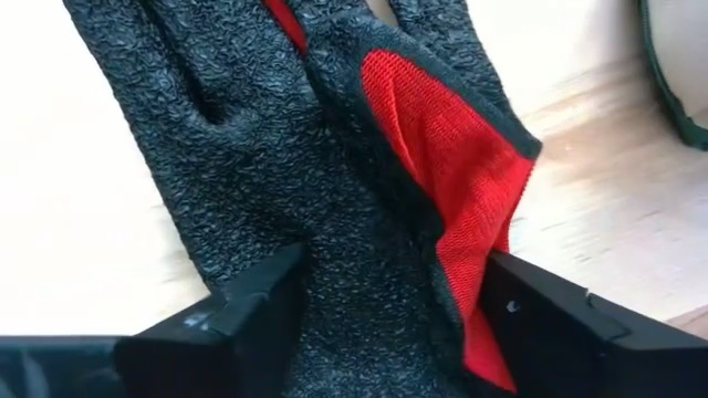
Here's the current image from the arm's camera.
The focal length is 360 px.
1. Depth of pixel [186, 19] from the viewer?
That's 3.8in.
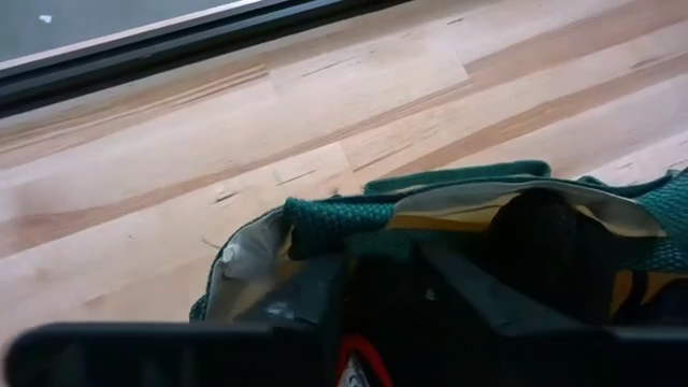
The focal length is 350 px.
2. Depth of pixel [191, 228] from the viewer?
That's 9.0in.
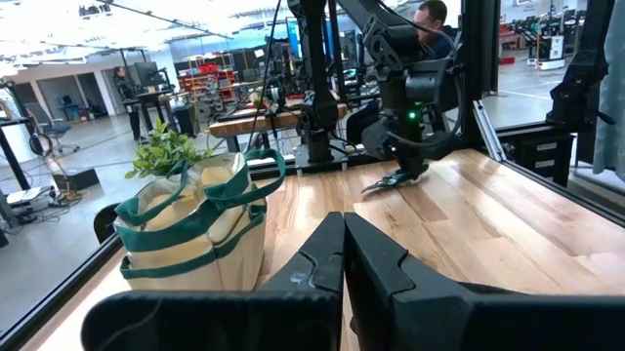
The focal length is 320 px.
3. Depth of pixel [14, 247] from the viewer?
That's 102.3in.
